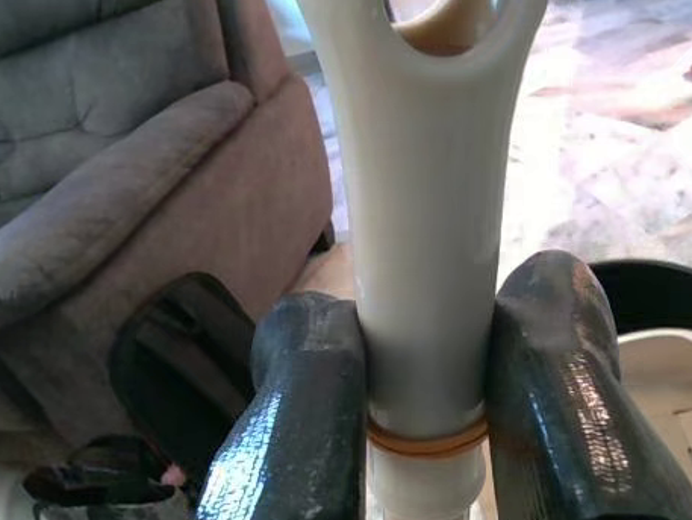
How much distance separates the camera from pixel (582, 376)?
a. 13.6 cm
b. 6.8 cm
b.
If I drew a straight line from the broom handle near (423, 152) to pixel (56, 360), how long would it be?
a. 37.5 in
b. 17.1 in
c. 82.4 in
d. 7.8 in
a.
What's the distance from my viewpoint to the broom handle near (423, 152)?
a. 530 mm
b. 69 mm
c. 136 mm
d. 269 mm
b.
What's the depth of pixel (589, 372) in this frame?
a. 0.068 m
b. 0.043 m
a.
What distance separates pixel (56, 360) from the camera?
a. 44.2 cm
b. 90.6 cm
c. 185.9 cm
b.
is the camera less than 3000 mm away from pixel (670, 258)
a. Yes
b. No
a.
